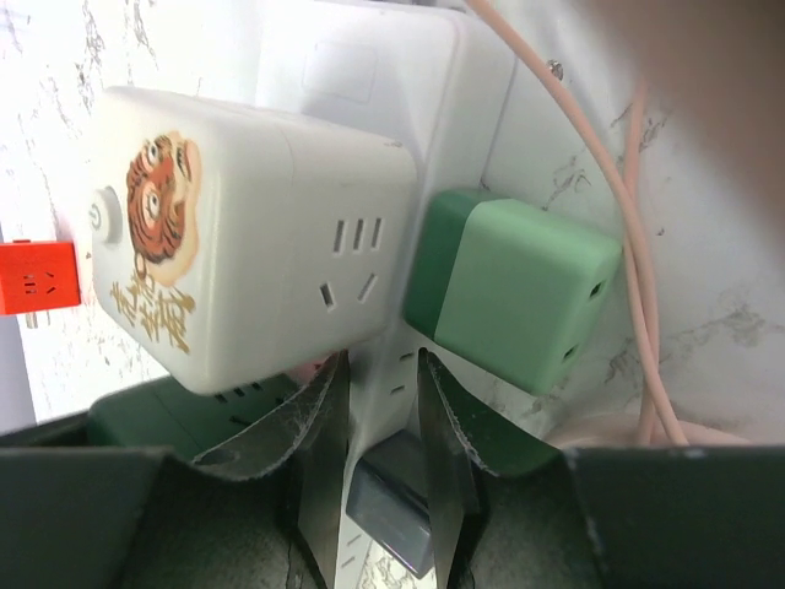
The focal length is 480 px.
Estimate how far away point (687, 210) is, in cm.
11.1
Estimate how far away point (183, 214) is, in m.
0.089
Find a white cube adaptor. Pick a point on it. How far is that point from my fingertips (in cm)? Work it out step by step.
Where the fingertips would meet: pixel (384, 362), depth: about 14.9 cm
White cube adaptor: pixel (249, 223), depth: about 8.8 cm
Forward = object depth - fingertip depth = 8.8 - 14.9 = -6.1 cm
Right of the fingertips: about -2.4 cm
Down from the fingertips: about -3.4 cm
Straight-line distance = sqrt(forward^2 + right^2 + down^2) = sqrt((-6.1)^2 + (-2.4)^2 + (-3.4)^2) = 7.4 cm
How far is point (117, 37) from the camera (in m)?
0.310
